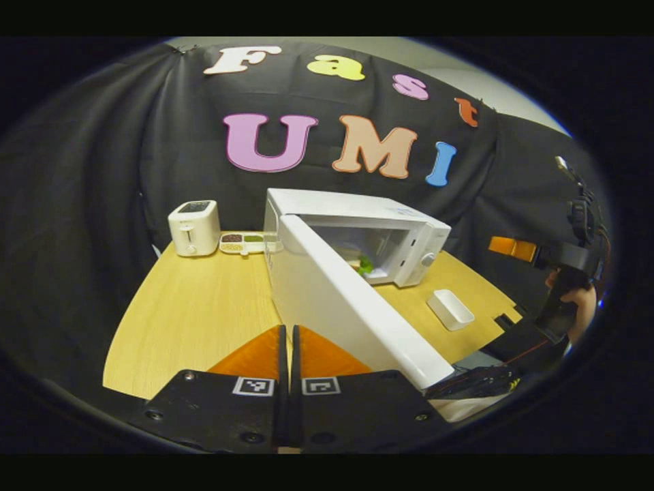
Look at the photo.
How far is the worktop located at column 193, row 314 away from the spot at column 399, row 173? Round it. 95 centimetres.
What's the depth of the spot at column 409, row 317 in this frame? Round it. 47 centimetres.
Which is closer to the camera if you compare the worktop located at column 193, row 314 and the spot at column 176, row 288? The worktop located at column 193, row 314.
